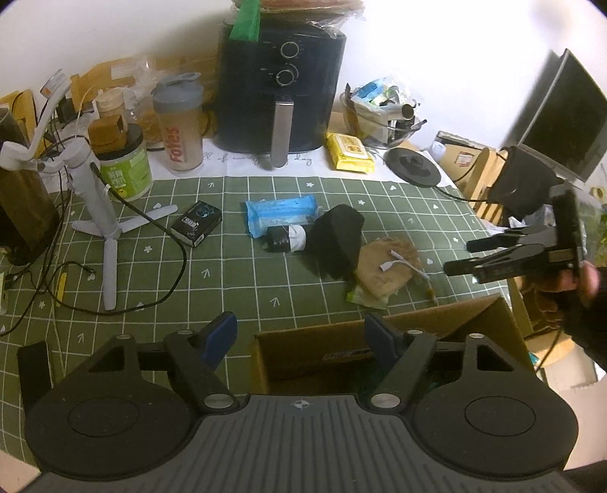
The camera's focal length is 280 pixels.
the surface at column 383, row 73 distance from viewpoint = 76.6 centimetres
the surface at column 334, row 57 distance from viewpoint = 43.4 centimetres
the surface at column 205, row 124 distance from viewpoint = 62.1 centimetres
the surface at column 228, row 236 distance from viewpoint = 44.0 centimetres
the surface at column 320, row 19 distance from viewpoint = 34.6 centimetres
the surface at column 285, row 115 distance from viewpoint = 45.2 centimetres
